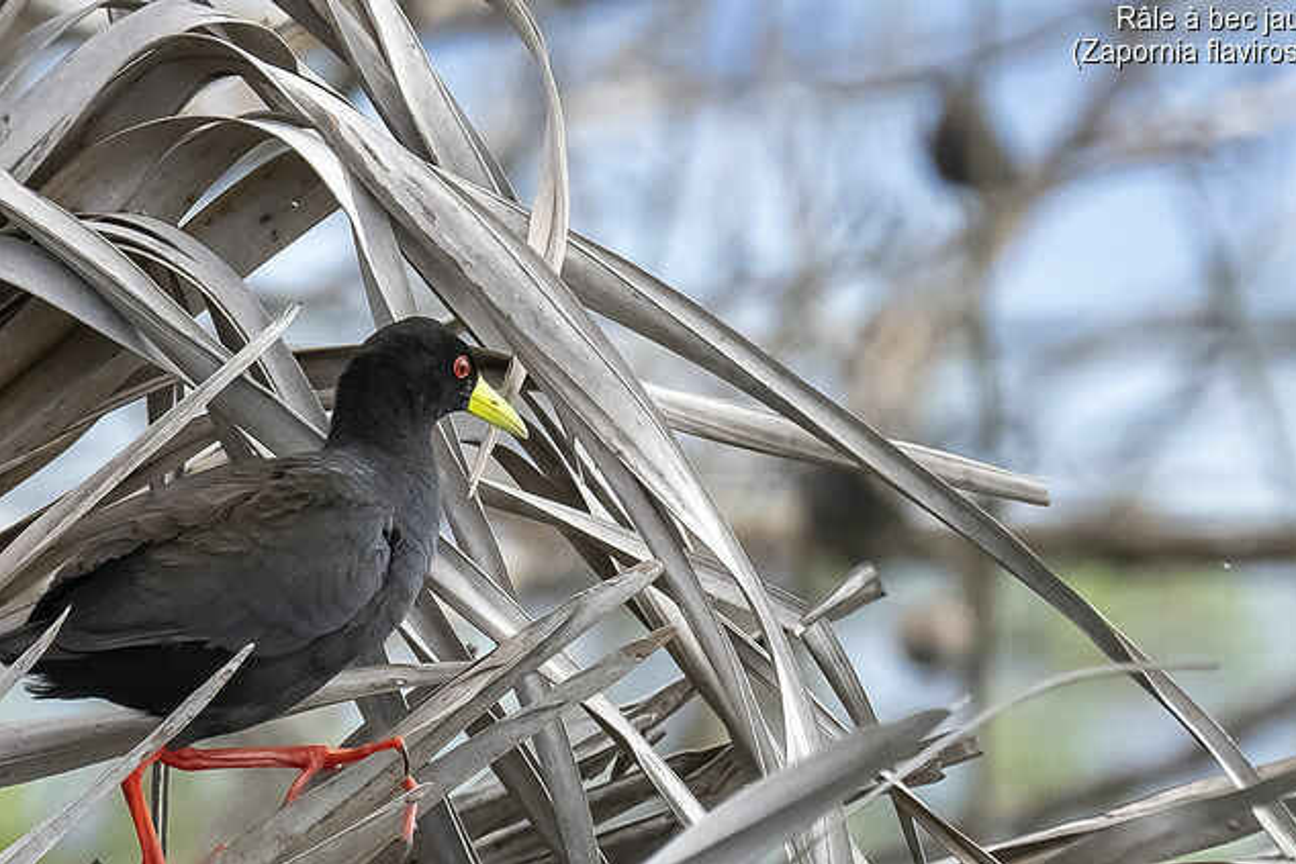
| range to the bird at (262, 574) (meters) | 0.80 |
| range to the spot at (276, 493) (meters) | 0.81 |
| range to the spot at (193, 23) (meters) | 0.83 |
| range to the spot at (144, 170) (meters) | 0.86 |
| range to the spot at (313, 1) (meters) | 0.85 |
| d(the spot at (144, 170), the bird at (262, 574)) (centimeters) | 16 |
